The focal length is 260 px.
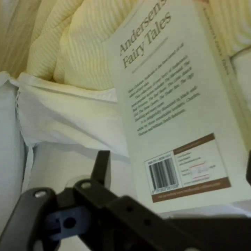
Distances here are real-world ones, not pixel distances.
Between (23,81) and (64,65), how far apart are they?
16.2 cm

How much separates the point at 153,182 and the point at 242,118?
104mm

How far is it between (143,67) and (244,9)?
4.09 inches

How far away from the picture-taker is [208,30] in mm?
190

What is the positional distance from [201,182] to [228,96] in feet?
0.225

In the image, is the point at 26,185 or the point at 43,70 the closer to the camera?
the point at 43,70

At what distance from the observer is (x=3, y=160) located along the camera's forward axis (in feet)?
1.973

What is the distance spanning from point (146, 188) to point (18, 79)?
482mm

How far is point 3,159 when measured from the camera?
1.972 feet

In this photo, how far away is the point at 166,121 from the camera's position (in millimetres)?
226

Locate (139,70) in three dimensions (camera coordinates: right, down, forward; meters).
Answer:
(0.014, -0.054, 0.254)

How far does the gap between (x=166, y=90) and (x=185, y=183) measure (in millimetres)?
82

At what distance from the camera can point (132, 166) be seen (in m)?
0.266

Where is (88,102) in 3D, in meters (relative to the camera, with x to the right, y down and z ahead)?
(-0.055, -0.035, 0.385)

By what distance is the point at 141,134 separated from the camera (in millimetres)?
254

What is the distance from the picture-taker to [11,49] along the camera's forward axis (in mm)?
965

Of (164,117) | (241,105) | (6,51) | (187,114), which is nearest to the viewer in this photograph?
(241,105)

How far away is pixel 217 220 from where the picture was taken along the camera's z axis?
9.3cm

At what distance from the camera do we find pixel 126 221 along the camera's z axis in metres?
0.084

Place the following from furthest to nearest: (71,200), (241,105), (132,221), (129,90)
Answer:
(129,90) → (241,105) → (71,200) → (132,221)

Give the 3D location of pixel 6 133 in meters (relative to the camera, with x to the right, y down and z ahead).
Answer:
(-0.273, 0.018, 0.595)

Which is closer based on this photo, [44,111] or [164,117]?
[164,117]
